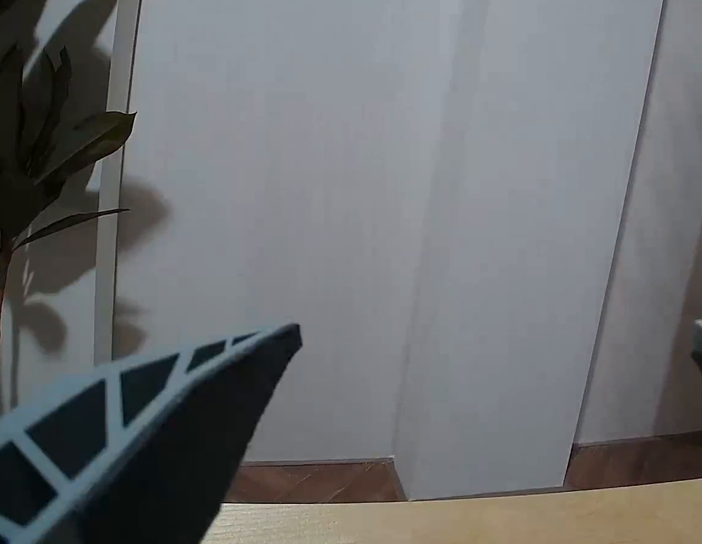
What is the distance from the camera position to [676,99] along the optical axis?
1.643 meters

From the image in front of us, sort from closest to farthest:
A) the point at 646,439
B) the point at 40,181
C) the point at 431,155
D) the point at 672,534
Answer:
1. the point at 672,534
2. the point at 40,181
3. the point at 431,155
4. the point at 646,439

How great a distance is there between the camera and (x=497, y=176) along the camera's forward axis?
57.08 inches

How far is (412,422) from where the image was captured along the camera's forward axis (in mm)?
1735

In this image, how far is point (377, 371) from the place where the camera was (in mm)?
1808

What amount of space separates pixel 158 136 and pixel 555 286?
3.583 feet

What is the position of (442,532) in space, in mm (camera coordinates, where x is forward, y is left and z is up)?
(561, -78, -242)

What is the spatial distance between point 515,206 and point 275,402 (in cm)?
87.5

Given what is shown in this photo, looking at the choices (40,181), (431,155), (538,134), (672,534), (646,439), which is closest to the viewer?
(672,534)

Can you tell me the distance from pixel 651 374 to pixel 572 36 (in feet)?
4.133

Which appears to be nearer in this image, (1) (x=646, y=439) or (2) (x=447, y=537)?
(2) (x=447, y=537)

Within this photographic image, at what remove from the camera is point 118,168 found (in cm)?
148.2

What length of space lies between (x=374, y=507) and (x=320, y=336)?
1.163 meters

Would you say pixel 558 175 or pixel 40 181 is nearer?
pixel 40 181

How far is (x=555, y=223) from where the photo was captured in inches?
59.59

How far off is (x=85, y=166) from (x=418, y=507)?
0.990 meters

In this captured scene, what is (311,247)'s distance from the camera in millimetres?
1655

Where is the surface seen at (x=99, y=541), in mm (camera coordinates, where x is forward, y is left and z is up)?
(80, 32, -34)

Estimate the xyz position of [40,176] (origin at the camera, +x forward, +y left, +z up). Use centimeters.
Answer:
(124.5, 62.4, 17.9)

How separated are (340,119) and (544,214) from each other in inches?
23.37

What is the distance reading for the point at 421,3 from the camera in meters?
1.463

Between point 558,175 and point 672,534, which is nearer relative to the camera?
point 672,534

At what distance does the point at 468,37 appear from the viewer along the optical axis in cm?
142.7
